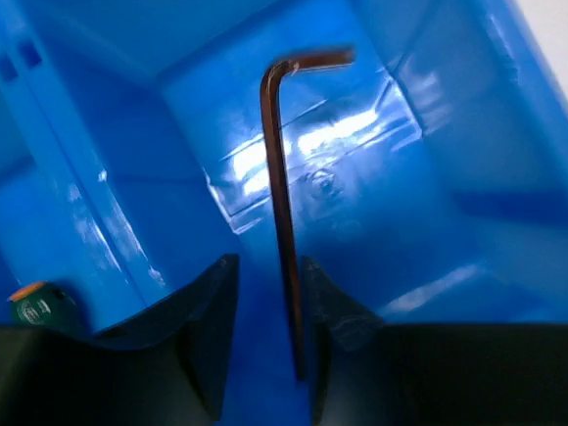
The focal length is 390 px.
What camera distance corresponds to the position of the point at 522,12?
21.8cm

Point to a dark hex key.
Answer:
(281, 209)

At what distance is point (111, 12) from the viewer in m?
0.169

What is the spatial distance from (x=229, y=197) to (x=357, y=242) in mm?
83

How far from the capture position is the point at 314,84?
0.755 ft

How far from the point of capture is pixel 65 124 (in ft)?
0.480

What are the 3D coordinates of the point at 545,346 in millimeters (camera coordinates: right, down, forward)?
(22, 11, 32)

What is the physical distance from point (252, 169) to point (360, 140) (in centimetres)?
6.7

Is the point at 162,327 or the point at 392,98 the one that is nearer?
the point at 162,327

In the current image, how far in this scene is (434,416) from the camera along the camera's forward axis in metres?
0.029

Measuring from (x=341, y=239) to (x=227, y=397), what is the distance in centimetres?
11.1

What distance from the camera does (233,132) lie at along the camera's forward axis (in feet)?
0.776

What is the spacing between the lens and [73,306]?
0.251 meters

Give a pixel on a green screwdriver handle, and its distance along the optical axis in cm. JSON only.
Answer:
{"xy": [36, 301], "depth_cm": 23.6}

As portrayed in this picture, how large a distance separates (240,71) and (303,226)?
0.102m

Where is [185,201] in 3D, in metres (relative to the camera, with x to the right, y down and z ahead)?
(-0.052, -0.006, 0.203)

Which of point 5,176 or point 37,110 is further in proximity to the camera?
point 5,176

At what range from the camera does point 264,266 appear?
0.787 feet
